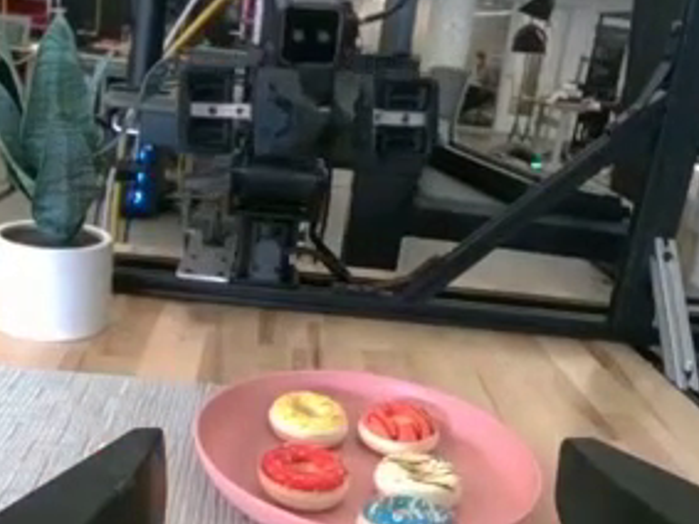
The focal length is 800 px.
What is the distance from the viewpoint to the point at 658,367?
0.662 m

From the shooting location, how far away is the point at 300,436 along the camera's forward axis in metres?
0.414

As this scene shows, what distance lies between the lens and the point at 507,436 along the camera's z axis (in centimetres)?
42.1

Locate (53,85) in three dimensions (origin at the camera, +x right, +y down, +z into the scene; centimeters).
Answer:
(-20.6, -12.2, 55.3)

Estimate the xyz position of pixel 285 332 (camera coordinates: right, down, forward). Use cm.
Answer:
(-5.0, 5.5, 61.2)

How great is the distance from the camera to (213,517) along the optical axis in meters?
0.340

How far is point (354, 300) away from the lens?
2.240 ft

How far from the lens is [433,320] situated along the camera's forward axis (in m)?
0.683

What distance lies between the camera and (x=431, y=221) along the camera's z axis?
3.347 feet

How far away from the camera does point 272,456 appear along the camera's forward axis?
383 mm

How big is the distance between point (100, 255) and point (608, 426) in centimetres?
36.7

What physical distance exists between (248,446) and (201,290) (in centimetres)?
27.0

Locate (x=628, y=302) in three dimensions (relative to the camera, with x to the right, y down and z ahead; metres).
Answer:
(0.245, 0.037, 0.722)

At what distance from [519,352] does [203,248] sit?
27.6 centimetres

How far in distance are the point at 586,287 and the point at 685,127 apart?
0.170m

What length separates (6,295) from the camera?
1.731 feet
